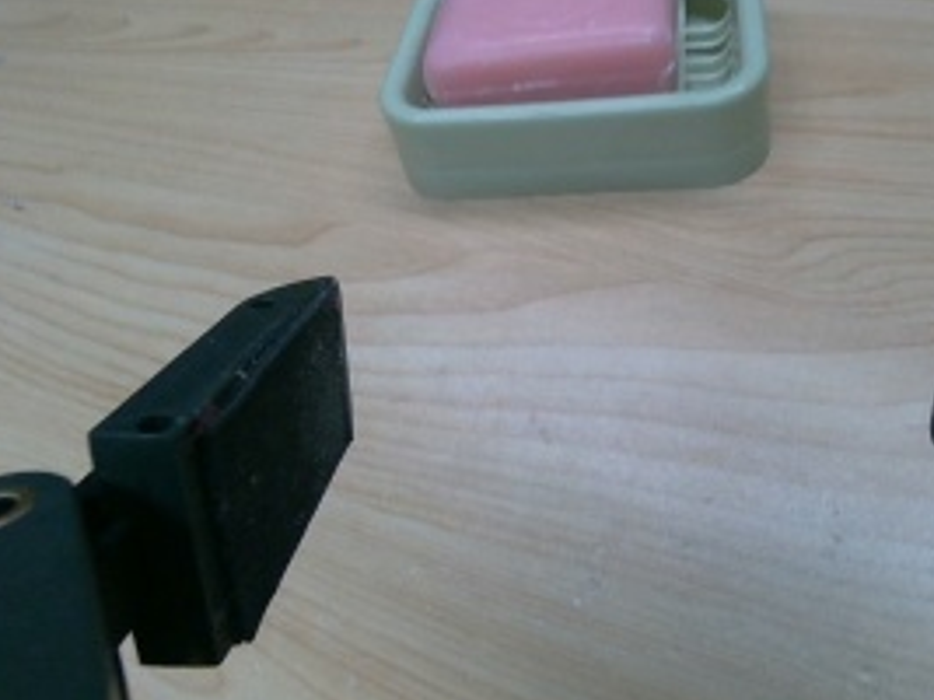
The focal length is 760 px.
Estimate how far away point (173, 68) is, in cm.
33.4
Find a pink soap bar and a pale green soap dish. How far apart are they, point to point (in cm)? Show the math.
Pink soap bar: at (547, 26), depth ≈ 23.0 cm
Pale green soap dish: at (575, 148), depth ≈ 23.3 cm
Gap in the image plane ≈ 3.8 cm
Depth gap = 23.3 − 23.0 = 0.3 cm
Total distance = √(gap in the image plane² + depth gap²) = √(3.8² + 0.3²) = 3.8 cm
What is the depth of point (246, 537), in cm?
7.1
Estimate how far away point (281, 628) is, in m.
0.177
